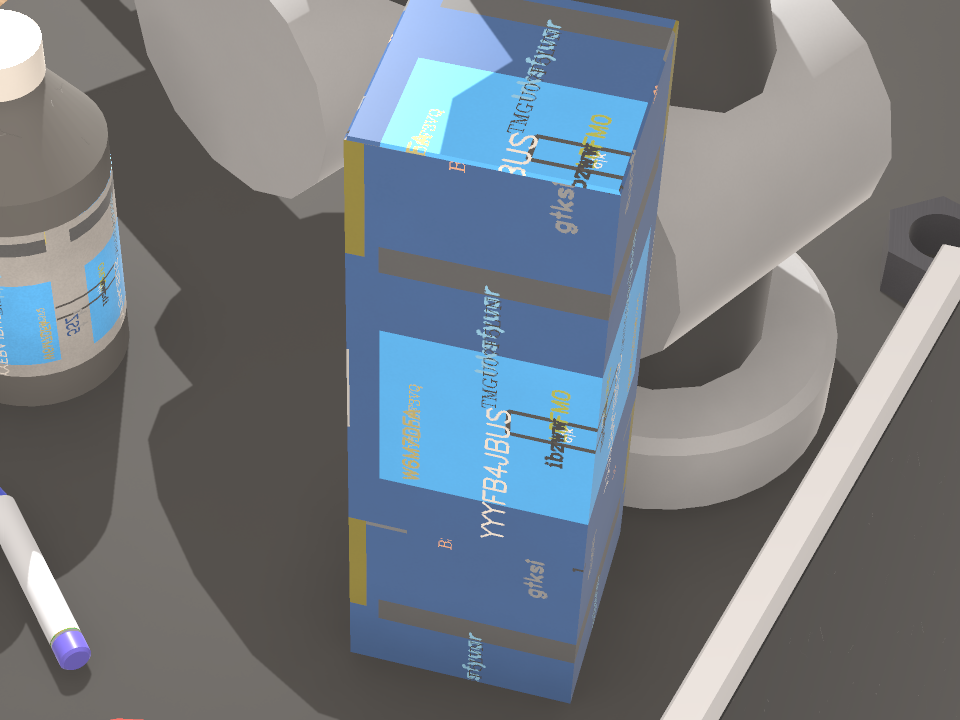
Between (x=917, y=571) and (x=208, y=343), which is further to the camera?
(x=208, y=343)

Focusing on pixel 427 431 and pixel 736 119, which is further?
pixel 736 119

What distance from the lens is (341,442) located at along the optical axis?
32.41 inches

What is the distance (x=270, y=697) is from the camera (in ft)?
2.46

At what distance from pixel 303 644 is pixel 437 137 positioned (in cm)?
22.0

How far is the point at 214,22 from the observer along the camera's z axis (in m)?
0.77

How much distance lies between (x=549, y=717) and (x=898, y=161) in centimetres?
29.8

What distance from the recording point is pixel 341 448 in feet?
2.69

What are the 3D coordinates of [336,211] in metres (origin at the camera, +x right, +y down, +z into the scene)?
(-0.054, -0.056, 0.902)

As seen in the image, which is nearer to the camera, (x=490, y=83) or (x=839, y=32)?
(x=490, y=83)

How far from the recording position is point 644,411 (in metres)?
0.79

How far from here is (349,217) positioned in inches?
24.58

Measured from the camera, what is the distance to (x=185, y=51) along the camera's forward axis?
789 millimetres

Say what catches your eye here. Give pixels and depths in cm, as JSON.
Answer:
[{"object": "box", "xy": [497, 328], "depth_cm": 63.9}]

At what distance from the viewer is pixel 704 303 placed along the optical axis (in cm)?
73.6

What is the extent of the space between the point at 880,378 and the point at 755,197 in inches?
6.75

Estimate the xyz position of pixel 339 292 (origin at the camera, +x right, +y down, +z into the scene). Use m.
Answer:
(-0.051, -0.024, 0.873)

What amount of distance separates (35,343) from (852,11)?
0.38m
